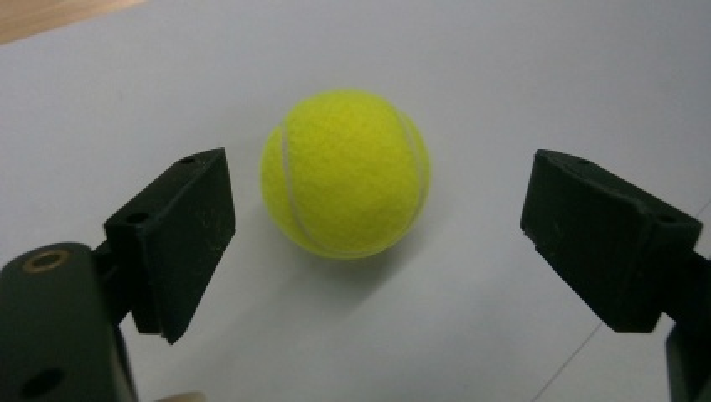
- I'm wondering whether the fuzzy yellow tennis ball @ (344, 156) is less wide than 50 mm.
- no
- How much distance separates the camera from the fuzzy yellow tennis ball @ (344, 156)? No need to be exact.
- roughly 117 mm
